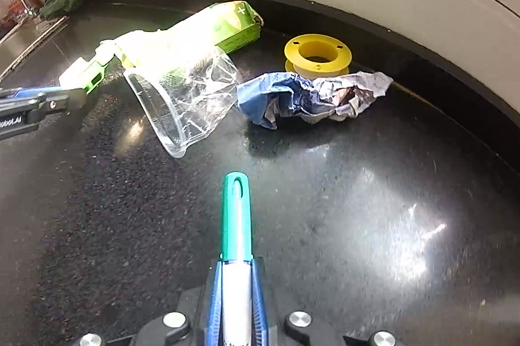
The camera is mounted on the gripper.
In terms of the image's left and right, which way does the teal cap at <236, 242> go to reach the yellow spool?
right
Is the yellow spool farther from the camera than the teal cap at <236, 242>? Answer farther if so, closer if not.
farther
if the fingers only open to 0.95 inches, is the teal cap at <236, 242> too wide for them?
no
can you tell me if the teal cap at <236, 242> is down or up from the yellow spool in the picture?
down
